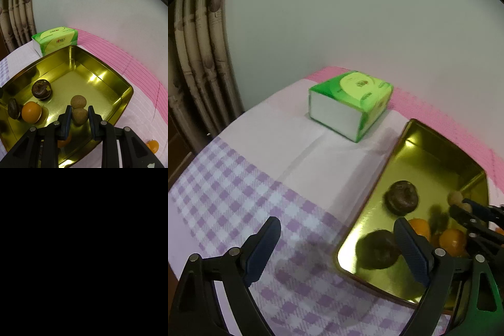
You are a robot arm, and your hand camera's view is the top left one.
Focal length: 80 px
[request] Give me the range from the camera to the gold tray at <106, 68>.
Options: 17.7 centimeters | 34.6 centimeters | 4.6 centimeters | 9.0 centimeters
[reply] 17.7 centimeters
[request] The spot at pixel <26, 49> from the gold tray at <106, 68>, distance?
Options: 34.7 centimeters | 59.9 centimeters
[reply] 34.7 centimeters
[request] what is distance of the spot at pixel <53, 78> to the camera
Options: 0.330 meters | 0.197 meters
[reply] 0.197 meters
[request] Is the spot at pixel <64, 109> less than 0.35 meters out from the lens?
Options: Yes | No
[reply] Yes
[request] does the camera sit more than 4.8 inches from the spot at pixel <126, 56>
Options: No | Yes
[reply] Yes
